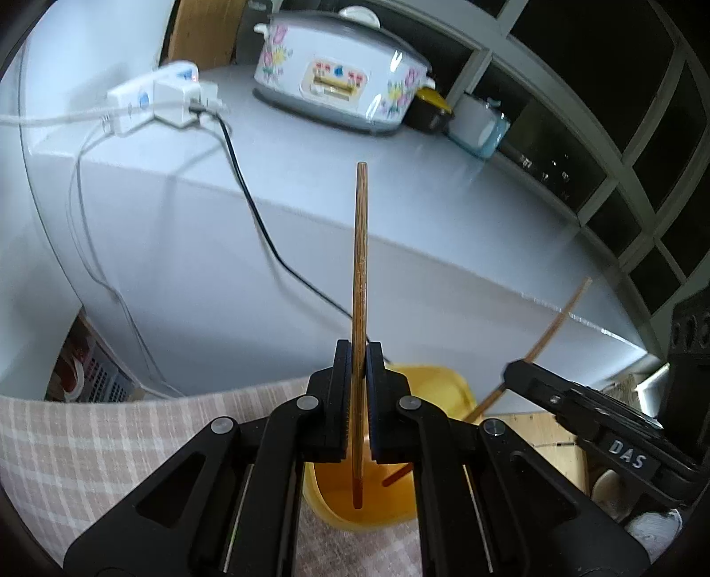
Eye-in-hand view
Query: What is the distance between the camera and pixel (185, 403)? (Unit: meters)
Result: Depth: 0.220m.
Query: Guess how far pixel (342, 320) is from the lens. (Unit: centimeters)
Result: Looks like 28.6cm.
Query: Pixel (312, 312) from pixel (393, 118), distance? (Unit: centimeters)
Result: ~29.8cm
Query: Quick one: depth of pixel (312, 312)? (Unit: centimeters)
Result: Approximately 27.8cm.
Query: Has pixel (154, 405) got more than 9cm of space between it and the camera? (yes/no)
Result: yes
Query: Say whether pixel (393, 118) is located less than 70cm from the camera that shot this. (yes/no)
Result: yes
